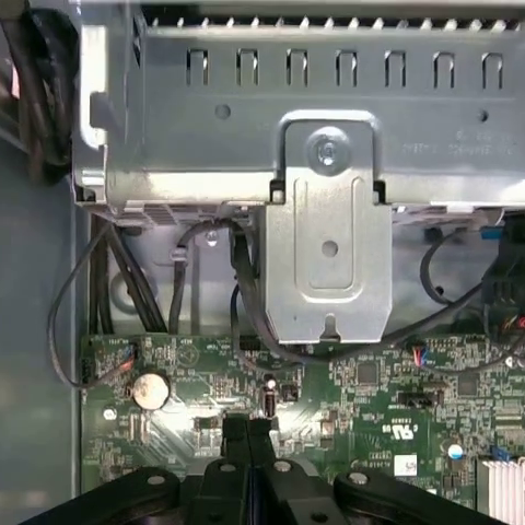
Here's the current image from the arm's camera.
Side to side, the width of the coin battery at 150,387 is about 0.8 in.
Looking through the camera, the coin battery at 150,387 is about 9.4 in away.
